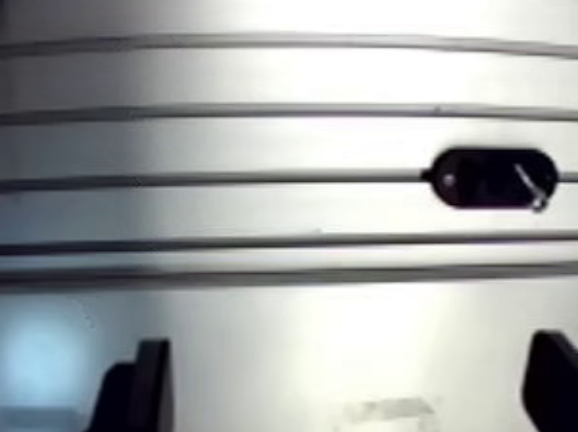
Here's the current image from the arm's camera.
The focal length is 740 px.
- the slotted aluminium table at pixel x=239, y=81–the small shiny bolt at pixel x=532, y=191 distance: 9.1 inches.
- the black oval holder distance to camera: 20.5 inches.
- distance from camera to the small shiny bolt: 20.3 inches.
